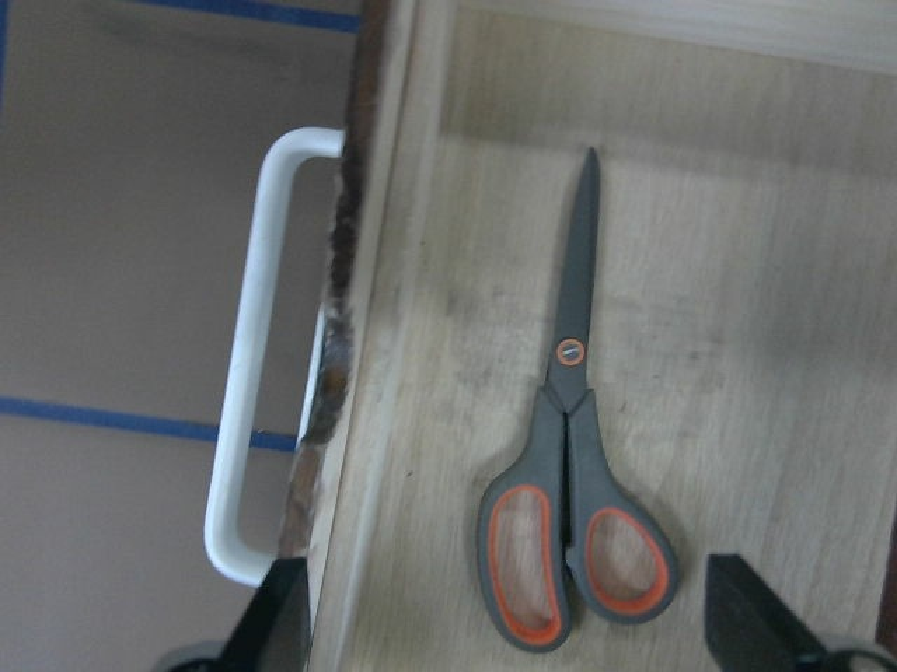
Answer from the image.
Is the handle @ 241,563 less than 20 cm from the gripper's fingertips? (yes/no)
Yes.
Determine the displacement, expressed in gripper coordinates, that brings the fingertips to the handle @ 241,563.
Left 8.9 cm; down 3.2 cm; forward 7.2 cm.
